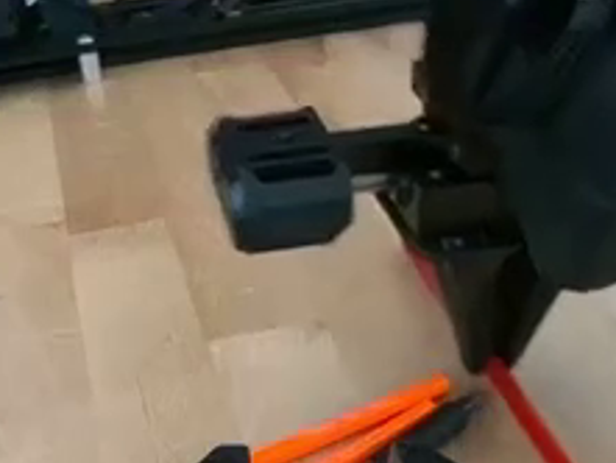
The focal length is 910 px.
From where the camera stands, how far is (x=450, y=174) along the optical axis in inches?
10.57

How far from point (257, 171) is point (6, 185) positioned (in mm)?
262

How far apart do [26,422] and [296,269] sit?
0.439ft

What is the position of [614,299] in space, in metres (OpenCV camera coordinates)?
(0.121, 0.028, 0.367)

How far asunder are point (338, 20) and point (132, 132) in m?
0.19

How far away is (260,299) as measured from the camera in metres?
0.37

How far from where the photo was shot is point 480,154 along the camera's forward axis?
254mm

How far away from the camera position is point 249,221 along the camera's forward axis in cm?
23.9

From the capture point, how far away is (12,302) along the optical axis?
373 millimetres

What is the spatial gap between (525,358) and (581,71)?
0.462 ft

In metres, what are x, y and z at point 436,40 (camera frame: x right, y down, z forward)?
(0.034, -0.052, 0.258)

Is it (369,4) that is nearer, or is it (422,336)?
(422,336)

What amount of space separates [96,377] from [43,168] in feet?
0.59

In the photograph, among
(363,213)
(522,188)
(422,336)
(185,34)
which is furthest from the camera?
(185,34)

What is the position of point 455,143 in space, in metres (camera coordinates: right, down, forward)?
(0.041, -0.024, 0.260)

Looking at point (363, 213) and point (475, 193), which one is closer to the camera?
point (475, 193)

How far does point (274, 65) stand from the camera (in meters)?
0.59

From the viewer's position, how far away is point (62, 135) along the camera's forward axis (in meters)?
0.51

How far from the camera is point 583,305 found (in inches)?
14.31

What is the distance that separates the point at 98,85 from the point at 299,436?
1.122ft

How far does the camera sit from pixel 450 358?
1.107ft

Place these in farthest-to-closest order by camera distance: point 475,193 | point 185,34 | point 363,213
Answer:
point 185,34, point 363,213, point 475,193
